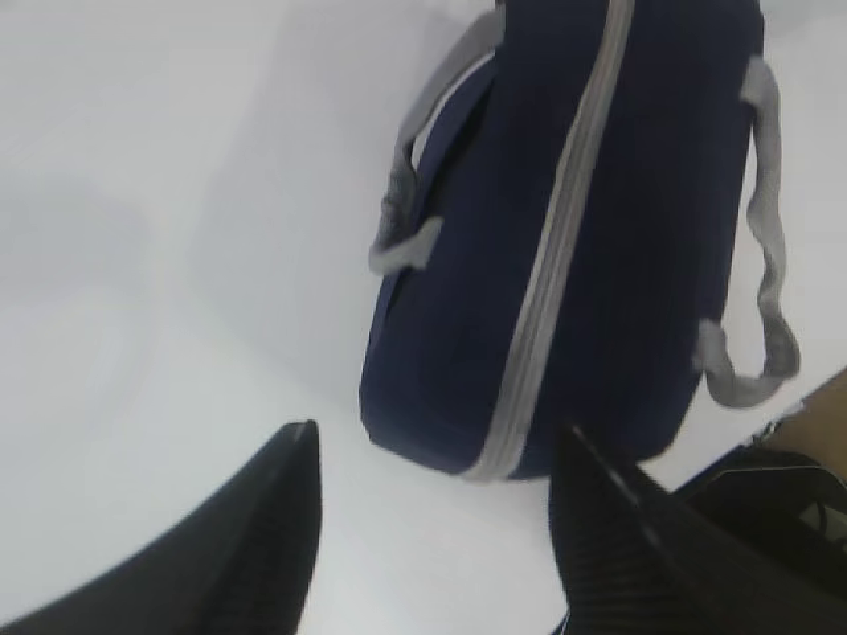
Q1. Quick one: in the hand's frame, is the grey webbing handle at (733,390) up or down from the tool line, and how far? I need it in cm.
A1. Down: 7.2 centimeters.

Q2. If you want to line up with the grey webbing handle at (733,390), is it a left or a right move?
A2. Right.

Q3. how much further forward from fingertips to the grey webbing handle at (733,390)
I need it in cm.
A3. Around 15.7 centimeters.

